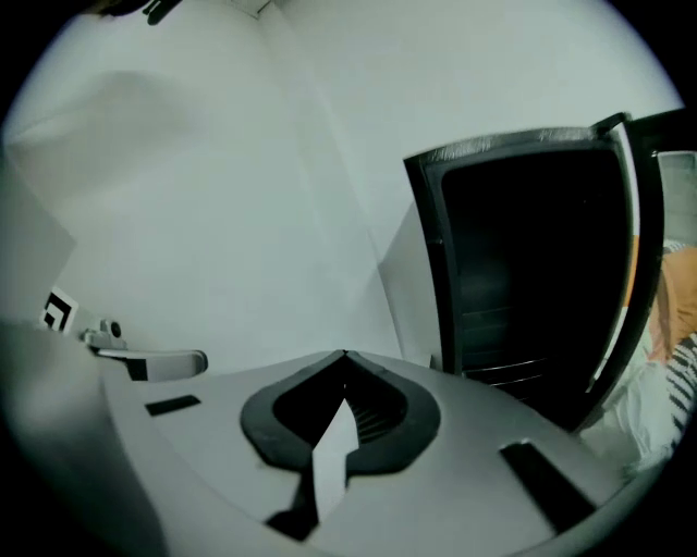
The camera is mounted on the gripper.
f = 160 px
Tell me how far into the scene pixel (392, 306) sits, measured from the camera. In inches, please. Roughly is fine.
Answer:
About 26 in.
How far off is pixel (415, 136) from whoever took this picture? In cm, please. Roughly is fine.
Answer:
41 cm or so.
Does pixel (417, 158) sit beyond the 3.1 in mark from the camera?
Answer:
yes
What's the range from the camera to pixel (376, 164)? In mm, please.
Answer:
Somewhere near 491 mm.
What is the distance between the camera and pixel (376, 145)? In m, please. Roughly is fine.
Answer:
Around 0.46 m.
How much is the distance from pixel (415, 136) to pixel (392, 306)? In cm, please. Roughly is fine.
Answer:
I'd say 62 cm.
